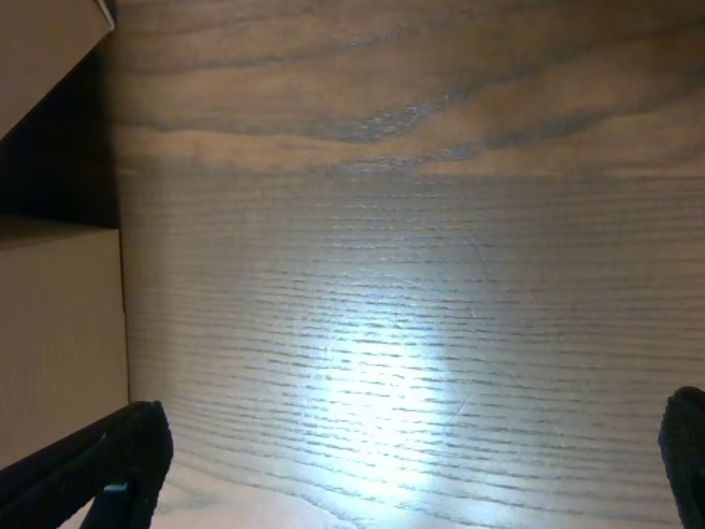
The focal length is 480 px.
In which lateral direction, left or right, does the box at column 28, row 313 sit relative to the gripper?
left
By how much should the gripper move forward to bring its tips level with the box at column 28, row 313?
4.1 inches
